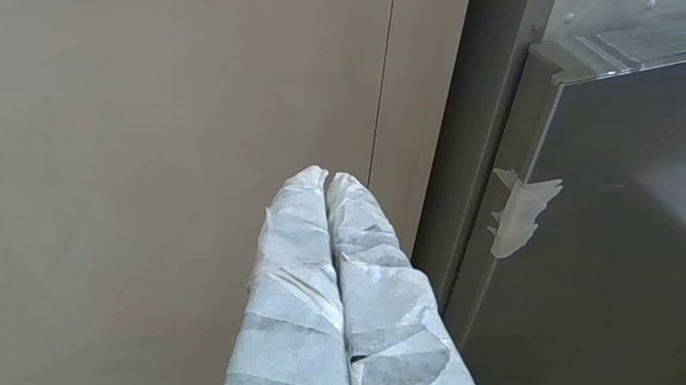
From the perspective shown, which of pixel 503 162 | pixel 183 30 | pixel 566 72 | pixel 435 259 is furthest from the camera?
pixel 435 259

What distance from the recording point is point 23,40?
0.346 meters

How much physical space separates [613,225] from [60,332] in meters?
0.541

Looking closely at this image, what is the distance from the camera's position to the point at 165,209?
1.564 ft

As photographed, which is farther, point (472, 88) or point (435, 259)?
point (435, 259)

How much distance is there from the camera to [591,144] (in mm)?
505

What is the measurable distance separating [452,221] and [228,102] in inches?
11.05

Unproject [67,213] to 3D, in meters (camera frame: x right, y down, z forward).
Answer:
(-0.215, 0.016, 0.440)

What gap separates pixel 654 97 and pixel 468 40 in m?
0.150

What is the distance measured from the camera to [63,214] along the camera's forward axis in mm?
439

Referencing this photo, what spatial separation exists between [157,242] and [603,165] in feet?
1.268

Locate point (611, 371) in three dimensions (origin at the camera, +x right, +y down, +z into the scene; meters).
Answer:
(0.401, 0.271, 0.927)

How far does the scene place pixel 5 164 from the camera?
39.2cm

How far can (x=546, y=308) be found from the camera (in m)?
0.685

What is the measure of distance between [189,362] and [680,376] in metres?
0.903

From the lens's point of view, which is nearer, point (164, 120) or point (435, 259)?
point (164, 120)

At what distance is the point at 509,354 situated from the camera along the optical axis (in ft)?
2.426

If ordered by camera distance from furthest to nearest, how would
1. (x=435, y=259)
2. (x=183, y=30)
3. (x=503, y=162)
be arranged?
1. (x=435, y=259)
2. (x=503, y=162)
3. (x=183, y=30)

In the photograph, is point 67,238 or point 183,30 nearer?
point 183,30

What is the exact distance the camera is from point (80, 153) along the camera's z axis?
16.21 inches

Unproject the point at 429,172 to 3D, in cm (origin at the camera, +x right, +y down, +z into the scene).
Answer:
(8.1, -1.9, 58.3)

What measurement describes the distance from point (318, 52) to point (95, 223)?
0.725 ft

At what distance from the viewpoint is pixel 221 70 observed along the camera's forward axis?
16.35 inches
